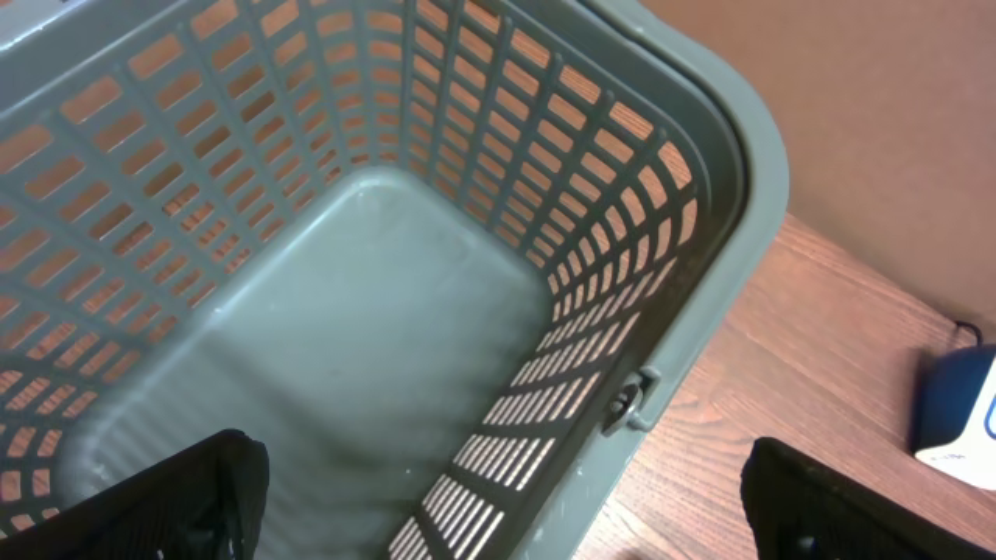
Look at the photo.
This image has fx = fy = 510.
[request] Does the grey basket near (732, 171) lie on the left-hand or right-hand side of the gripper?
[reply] Hmm, right.
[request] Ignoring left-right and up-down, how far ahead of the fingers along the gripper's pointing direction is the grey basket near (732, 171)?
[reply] Roughly 5.9 in.
